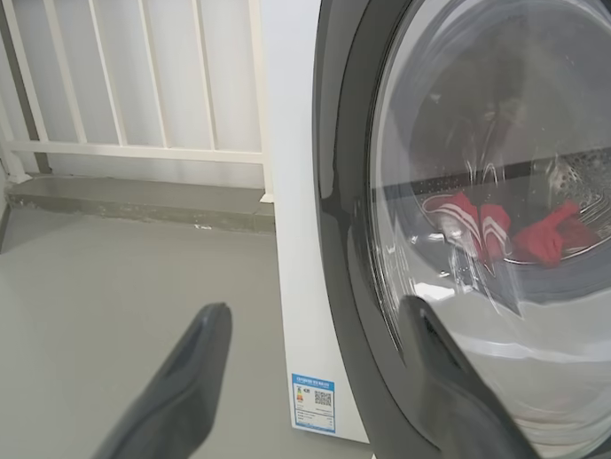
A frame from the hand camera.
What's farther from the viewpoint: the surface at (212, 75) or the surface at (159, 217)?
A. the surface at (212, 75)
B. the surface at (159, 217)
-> B. the surface at (159, 217)
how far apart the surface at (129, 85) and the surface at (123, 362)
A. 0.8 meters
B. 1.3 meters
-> A. 0.8 meters
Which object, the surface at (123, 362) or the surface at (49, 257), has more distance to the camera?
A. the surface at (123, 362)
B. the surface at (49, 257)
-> B. the surface at (49, 257)
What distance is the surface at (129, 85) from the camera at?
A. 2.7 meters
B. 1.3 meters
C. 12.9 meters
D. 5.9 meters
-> B. 1.3 meters
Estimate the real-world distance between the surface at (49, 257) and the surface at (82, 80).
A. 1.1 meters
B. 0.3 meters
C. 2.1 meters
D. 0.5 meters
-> D. 0.5 meters
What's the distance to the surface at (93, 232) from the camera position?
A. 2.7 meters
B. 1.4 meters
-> B. 1.4 meters
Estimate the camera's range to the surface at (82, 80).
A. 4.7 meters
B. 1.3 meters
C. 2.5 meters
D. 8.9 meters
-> B. 1.3 meters
